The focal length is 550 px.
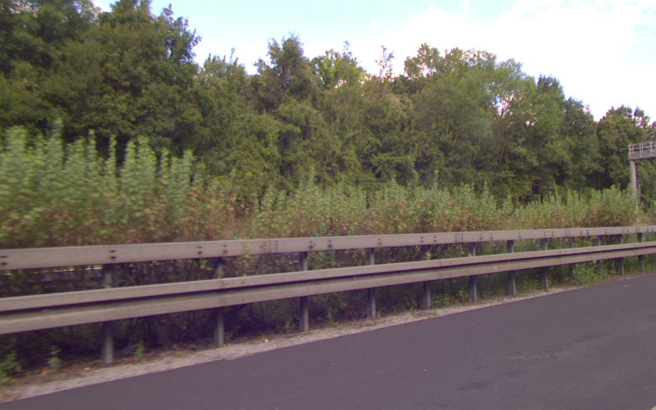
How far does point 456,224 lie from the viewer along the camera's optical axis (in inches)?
388

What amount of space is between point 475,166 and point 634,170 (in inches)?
1026

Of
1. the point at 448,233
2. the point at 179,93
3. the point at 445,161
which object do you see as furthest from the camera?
the point at 445,161

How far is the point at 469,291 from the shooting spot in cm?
1019

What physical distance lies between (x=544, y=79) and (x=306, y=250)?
49368 mm

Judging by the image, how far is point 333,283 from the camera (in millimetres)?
7312

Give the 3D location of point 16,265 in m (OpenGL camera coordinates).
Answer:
(-2.87, -0.54, -5.02)

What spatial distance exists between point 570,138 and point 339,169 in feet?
77.6

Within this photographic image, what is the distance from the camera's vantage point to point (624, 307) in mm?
8463

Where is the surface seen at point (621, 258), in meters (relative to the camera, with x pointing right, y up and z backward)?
(7.89, -1.38, -15.02)

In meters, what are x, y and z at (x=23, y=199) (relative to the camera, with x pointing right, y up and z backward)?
(-2.80, 0.05, -5.00)

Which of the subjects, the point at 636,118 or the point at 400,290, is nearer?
the point at 400,290

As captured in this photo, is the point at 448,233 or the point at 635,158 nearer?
the point at 448,233

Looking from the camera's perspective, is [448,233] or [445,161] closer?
[448,233]

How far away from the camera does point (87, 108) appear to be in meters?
24.7

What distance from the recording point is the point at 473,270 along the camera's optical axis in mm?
9398

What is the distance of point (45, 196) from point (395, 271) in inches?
191

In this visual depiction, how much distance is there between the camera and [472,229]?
11.0 m

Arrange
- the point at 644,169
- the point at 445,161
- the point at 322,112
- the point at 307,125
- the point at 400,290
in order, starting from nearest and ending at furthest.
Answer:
the point at 400,290, the point at 307,125, the point at 322,112, the point at 445,161, the point at 644,169

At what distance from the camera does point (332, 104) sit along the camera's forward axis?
3848 cm

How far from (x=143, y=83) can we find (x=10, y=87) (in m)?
5.57

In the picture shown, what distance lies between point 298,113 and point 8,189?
28773 mm

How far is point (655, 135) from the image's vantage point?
213 feet
